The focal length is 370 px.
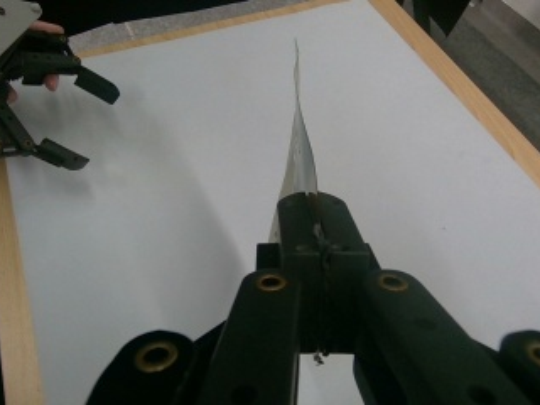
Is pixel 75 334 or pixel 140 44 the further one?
pixel 140 44

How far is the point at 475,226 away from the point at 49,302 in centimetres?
39.8

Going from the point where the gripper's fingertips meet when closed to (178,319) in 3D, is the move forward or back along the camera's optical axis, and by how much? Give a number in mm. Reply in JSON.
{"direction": "forward", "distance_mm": 195}

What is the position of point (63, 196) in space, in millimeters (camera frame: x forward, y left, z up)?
(353, 197, 6)

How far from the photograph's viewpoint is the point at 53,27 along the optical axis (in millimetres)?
347

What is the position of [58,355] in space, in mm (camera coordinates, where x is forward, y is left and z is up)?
(290, 166, -120)

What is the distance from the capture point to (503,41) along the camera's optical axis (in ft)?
4.763

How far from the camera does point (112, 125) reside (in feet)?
1.293

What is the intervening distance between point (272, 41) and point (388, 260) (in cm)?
31.2

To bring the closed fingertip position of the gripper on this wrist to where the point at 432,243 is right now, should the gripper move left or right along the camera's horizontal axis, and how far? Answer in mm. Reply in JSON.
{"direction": "right", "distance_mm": 147}

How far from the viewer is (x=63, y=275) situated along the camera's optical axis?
1.044ft

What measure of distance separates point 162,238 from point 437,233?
265 millimetres

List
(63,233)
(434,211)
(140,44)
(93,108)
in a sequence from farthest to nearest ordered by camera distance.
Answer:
(140,44), (93,108), (434,211), (63,233)

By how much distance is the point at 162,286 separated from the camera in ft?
1.046

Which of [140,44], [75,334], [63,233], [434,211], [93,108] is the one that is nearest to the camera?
[75,334]

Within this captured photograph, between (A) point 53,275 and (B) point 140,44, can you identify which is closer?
(A) point 53,275

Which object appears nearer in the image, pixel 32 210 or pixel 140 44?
pixel 32 210

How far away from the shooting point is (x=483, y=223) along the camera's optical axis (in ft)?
1.199

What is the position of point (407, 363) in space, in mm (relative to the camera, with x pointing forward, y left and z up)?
(54, -20, -24)

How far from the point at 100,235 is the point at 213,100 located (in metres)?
0.191

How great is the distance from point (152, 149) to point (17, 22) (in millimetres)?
148

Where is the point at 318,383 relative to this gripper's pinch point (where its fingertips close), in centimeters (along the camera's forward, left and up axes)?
(17.8, -2.7, -13.8)

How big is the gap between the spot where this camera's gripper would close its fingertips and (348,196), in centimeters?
26.8

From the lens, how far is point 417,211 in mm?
368

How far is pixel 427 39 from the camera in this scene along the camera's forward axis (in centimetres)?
51.2

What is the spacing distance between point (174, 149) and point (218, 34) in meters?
0.185

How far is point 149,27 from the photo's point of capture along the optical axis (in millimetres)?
1316
